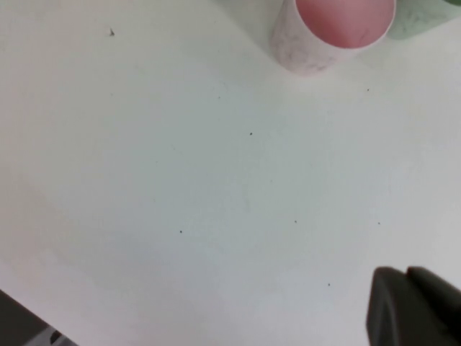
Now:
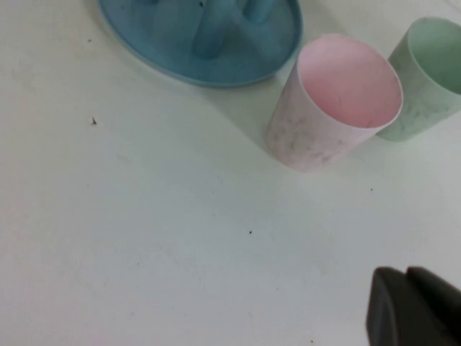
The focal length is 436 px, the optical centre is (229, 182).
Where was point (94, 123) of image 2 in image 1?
[112, 34]
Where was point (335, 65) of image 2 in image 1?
out of view
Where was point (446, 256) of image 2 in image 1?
[429, 151]
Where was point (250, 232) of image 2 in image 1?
[250, 133]
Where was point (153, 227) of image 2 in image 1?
[168, 130]
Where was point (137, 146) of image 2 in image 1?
[151, 56]
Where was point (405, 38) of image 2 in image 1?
out of view
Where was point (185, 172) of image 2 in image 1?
[194, 80]
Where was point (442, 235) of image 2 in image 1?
[429, 132]
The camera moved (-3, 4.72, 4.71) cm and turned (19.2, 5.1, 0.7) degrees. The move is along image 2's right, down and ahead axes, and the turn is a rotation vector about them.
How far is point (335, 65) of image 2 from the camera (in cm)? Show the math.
Same point in image 1: out of view, so can't triangulate
Depth by eye ≈ 32.5 cm
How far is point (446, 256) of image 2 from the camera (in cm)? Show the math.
Same point in image 1: (429, 151)
Lens distortion: small
Corrected for the turn = (429, 151) rotated by (-19.2, -5.1, -0.7) degrees = (389, 296)
Parallax in x = 389 - 446 = -57 px
Pixels from centre = 389 - 229 = 160 px
Depth = (focal length * move right - pixels from centre * move ahead) / parallax = (436 * (-3) - 160 * 4.71) / (-57) = (-1308 - 753.6) / (-57) = -2061.6 / (-57) = 36.2 cm
